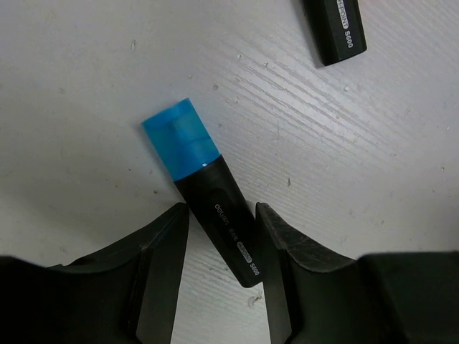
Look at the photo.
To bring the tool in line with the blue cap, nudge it left.
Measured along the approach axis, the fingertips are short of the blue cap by 1.5 cm.
